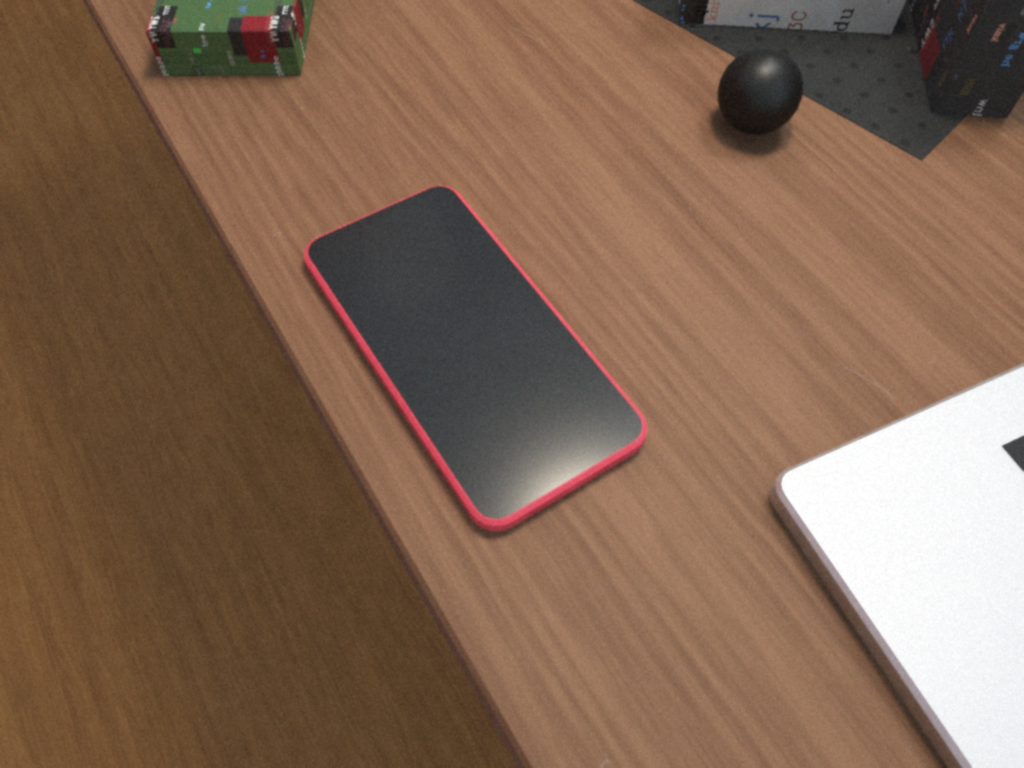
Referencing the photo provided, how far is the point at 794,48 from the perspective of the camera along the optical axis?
45.4cm

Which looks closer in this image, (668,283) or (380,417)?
(380,417)

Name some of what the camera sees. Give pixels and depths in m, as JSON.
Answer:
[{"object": "ball", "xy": [760, 90], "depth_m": 0.388}]

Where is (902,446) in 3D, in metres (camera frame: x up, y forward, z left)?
(-0.023, 0.313, -0.146)

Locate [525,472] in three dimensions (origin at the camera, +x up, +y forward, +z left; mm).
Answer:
(-33, 311, -5)

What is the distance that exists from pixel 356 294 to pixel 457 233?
0.054 meters

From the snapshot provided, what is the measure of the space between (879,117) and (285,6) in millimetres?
307

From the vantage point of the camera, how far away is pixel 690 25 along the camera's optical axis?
46.4 centimetres

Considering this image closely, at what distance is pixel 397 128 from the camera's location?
1.378ft

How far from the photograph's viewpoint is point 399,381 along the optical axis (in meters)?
0.332

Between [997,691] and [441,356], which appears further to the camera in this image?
[441,356]

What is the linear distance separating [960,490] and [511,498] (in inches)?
6.41

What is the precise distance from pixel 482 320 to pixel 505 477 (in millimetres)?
72

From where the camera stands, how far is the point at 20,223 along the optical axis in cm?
142.4

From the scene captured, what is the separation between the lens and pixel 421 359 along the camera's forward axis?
33.7 cm

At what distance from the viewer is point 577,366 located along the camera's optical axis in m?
0.336

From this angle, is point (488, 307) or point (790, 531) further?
point (488, 307)

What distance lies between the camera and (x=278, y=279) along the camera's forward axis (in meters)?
0.369
